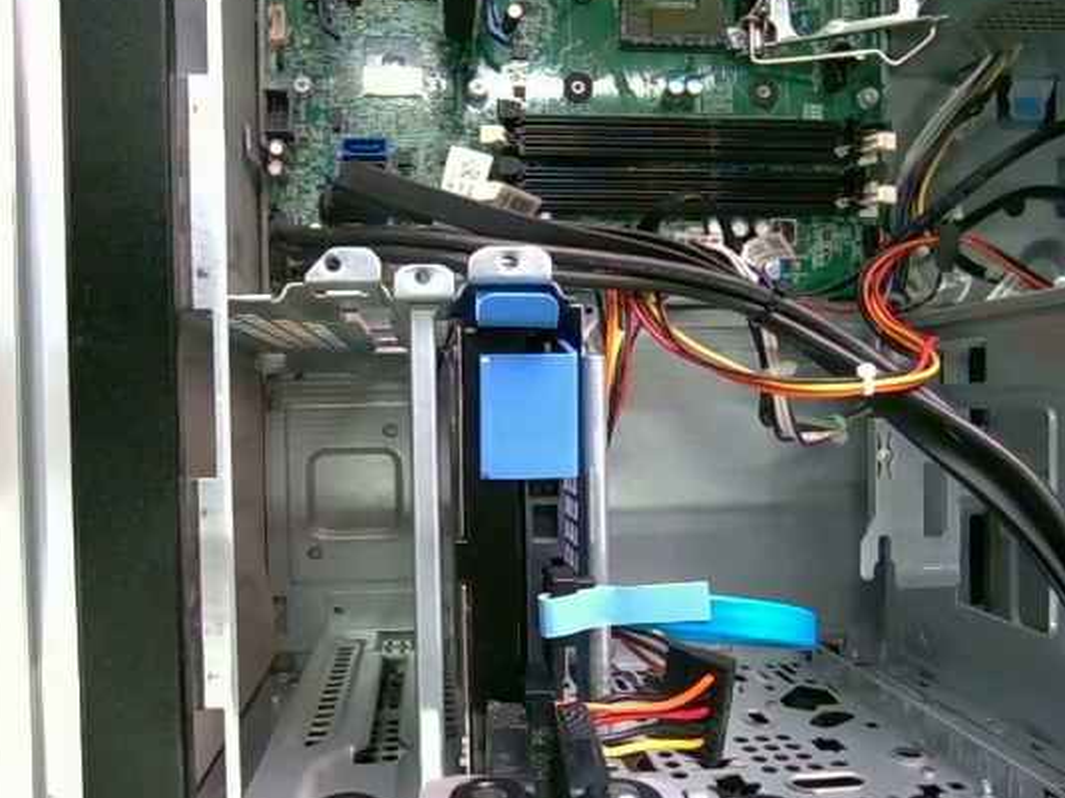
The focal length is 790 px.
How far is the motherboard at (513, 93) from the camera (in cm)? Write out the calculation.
True size ≈ 24.0 cm
Endpoints: (265, 73), (874, 123)
Apparent size = √((874 - 265)² + (123 - 73)²) = 611 px
Depth = focal length × true size / apparent size = 790 × 24.0 / 611 = 31.0 cm
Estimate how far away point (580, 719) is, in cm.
14.9
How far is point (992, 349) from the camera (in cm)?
26.1
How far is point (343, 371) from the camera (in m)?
0.31
